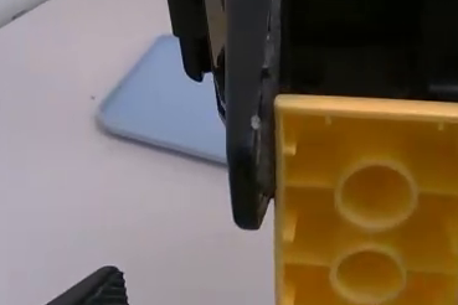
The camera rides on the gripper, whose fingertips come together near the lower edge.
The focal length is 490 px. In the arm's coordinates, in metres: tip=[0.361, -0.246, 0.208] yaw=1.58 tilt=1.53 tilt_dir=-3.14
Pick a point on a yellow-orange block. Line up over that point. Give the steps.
Yellow-orange block: at (382, 177)
Spot straight below the gripper: (298, 290)
Offset right in the image ~ 0.004 m
Offset up in the image ~ -0.007 m (measured in the arm's xy plane; from this camera angle, the point appears above the landing spot)
Image right, in the arm's axes = (cos(yaw), sin(yaw)) = (cos(1.58), sin(1.58)) = (-0.009, 1.000)
Image up, in the arm's axes = (-sin(yaw), cos(yaw)) = (-1.000, -0.009)
Move = offset right * image right + offset up * image up = 0.004 * (-0.009, 1.000) + (-0.007) * (-1.000, -0.009) = (0.007, 0.004) m
Target = tip + move = (0.361, -0.246) + (0.007, 0.004) = (0.368, -0.242) m
Distance to move = sqrt(0.007**2 + 0.004**2) = 0.008 m
Lined up before the move (within 0.02 m)? 0.008 < 0.02, so yes
